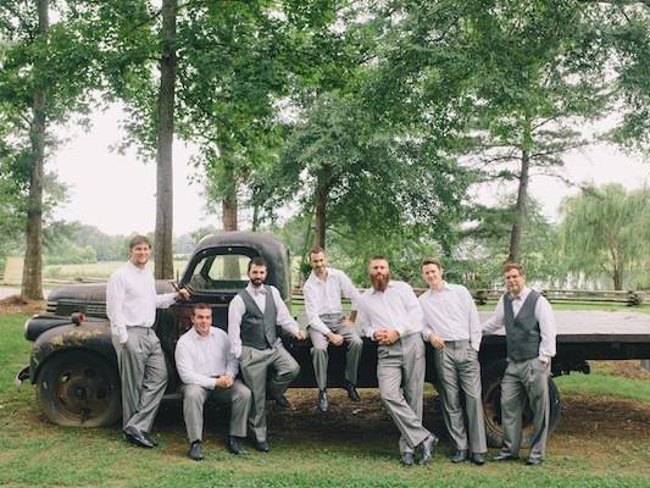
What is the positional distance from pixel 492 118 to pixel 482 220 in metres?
13.0

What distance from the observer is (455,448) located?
6.72 m

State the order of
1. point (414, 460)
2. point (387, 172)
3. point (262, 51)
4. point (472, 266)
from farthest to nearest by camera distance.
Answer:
point (472, 266)
point (387, 172)
point (262, 51)
point (414, 460)

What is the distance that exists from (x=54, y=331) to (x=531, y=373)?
15.8 feet

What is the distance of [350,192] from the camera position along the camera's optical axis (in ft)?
74.3

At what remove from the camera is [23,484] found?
5568 mm

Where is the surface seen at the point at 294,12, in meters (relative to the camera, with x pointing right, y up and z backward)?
(-0.59, 4.47, -14.01)

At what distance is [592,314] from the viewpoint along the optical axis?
9647mm

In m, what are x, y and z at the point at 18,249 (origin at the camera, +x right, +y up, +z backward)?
(-24.24, -0.43, -57.37)

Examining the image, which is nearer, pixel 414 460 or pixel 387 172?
pixel 414 460

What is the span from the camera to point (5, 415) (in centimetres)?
795

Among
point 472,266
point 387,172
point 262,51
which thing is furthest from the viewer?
point 472,266

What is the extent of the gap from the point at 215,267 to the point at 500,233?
64.2ft

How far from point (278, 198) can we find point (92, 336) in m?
15.5

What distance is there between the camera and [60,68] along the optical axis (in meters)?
12.8

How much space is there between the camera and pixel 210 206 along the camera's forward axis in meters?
31.3

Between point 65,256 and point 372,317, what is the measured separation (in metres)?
68.6

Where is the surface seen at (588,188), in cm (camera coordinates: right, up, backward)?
(952, 201, -2615)

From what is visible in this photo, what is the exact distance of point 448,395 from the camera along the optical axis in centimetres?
680

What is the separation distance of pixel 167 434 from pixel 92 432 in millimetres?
743

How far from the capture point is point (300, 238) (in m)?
34.5

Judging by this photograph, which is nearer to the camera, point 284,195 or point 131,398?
point 131,398
